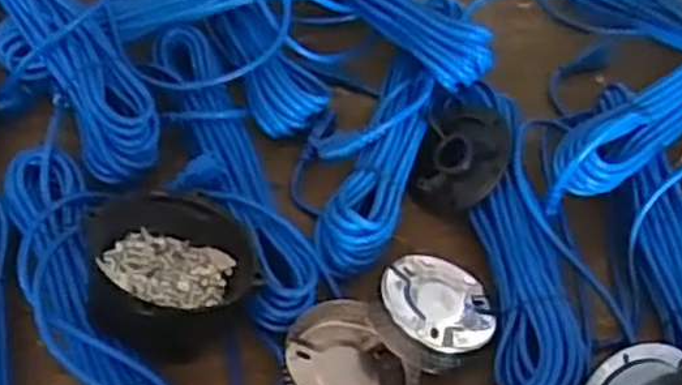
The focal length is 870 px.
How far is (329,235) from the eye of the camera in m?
0.753

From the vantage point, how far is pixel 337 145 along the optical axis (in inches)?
32.60

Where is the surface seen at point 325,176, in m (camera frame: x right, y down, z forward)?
(-0.014, -0.014, 0.837)

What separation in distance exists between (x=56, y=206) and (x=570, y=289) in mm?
447

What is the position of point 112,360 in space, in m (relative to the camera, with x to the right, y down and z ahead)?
(-0.175, 0.130, 0.676)

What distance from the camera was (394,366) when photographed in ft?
2.357

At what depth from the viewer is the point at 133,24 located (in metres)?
0.886

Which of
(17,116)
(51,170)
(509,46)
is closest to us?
(51,170)

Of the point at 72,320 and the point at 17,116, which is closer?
the point at 72,320

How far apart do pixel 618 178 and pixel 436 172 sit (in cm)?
16.6

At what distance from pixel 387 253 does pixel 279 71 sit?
223 mm

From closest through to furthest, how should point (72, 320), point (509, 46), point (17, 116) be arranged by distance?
1. point (72, 320)
2. point (17, 116)
3. point (509, 46)

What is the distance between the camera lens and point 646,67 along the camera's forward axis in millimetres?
995

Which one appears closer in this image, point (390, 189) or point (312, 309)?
point (312, 309)

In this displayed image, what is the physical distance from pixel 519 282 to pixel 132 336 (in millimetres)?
321

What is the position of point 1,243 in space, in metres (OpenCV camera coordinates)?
(-0.283, 0.043, 0.746)

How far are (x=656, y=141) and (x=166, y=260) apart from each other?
0.454 meters

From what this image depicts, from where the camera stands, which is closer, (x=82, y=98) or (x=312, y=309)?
(x=312, y=309)

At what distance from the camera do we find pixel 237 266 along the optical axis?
2.371ft

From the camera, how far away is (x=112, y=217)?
2.312ft

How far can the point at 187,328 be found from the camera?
712mm

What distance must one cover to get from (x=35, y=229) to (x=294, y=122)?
25.5cm

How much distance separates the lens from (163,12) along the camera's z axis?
2.928 ft
